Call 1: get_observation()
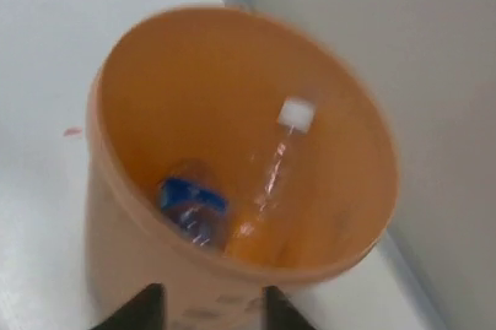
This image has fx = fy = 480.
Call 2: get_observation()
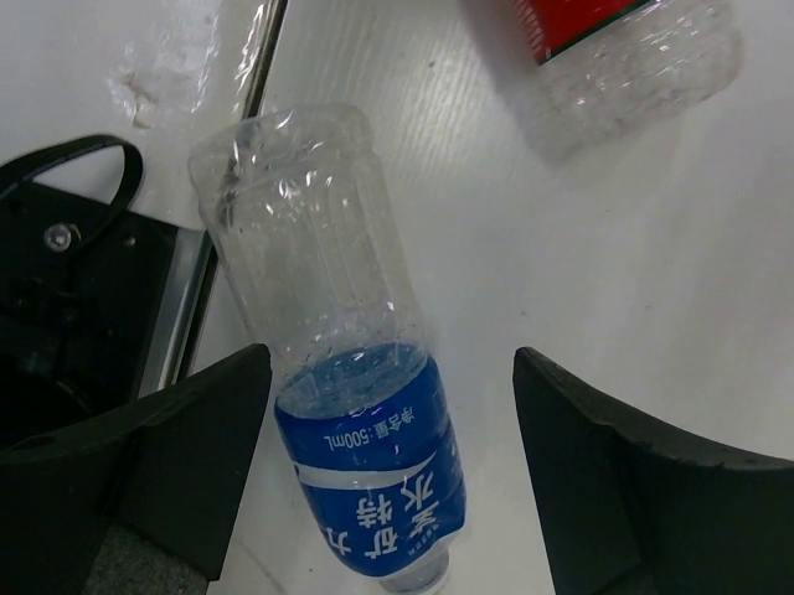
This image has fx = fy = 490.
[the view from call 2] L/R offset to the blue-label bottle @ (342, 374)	Left by 2 centimeters.
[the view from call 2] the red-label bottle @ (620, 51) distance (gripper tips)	17 centimeters.
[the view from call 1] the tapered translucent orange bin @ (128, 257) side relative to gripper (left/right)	Left.
